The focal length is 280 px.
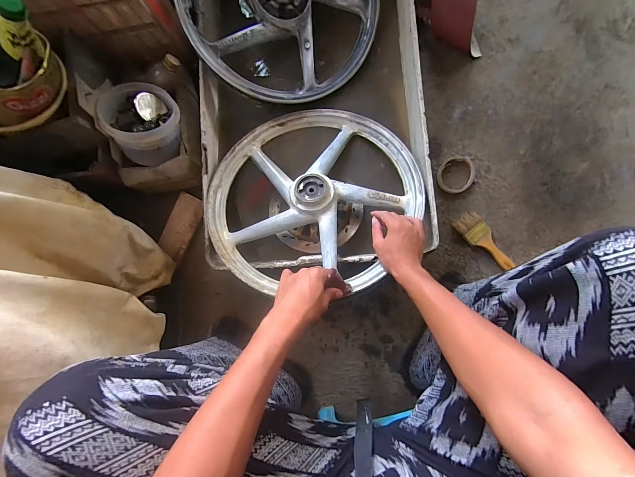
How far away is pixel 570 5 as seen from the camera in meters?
0.684

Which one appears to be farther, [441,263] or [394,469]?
[441,263]

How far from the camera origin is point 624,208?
0.632m

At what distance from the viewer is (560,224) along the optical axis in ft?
2.108

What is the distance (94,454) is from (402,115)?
0.750 m

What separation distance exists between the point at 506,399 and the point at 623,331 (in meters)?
0.114

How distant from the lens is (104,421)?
10.08 inches

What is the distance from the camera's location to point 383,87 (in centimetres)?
67.8

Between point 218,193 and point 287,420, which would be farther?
point 218,193

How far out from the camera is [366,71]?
68.6 cm

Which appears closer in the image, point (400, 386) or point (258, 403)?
point (258, 403)

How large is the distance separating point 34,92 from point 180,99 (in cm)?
25.2

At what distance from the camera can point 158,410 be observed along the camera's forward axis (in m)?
0.287

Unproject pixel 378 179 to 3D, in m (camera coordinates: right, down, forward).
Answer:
(0.139, -0.135, 0.638)

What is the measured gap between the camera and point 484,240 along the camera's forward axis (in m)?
0.637

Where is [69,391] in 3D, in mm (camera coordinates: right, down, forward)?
(-228, 141, 256)

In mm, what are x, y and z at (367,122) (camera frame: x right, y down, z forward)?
(114, -262, 630)

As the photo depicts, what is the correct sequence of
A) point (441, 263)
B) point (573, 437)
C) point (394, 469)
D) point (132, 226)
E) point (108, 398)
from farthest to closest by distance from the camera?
point (441, 263) → point (132, 226) → point (394, 469) → point (108, 398) → point (573, 437)

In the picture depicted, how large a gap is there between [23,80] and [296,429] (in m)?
0.717

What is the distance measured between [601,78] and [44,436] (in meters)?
1.132

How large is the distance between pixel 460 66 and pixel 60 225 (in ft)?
2.983

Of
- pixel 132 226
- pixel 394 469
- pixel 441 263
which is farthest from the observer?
pixel 441 263

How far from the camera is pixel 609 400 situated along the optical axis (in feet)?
0.820
